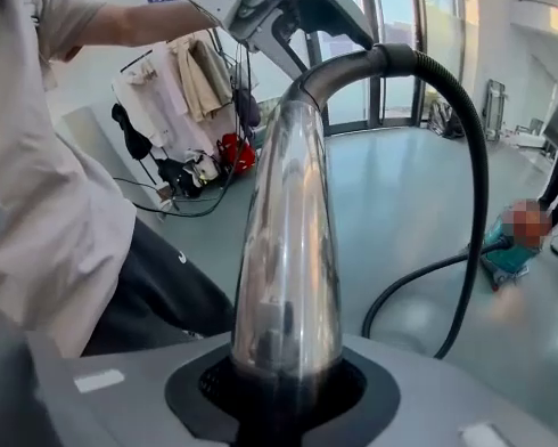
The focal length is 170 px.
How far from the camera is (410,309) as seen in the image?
2.051ft

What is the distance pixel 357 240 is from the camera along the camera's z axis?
0.978 meters

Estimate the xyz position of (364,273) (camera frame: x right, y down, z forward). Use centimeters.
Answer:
(45.2, 25.5, 82.1)

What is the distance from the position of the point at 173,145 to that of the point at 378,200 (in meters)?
1.994

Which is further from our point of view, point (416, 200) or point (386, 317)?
point (416, 200)

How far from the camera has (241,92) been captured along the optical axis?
126.0 cm

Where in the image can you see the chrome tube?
(286, 242)

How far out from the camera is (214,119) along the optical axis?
1425mm

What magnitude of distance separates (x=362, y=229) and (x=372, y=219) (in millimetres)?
121

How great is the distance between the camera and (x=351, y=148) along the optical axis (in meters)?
1.814

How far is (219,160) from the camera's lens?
167.0cm

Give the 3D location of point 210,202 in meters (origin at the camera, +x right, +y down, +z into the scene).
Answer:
(-0.685, -0.217, 1.680)

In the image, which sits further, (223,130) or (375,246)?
(223,130)

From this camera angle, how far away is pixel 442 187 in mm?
1111

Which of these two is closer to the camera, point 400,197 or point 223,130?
point 400,197

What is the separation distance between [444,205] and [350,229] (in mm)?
803

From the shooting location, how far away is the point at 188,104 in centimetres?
110.4

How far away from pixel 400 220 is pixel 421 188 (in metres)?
0.473
